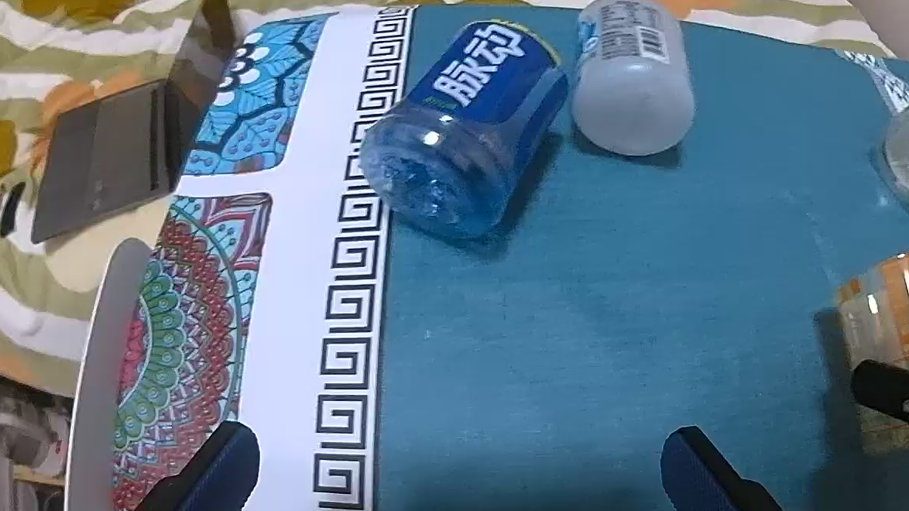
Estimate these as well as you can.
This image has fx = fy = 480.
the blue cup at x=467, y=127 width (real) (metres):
0.06
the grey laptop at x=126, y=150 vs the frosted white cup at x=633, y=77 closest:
frosted white cup
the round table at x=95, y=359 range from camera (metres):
0.16
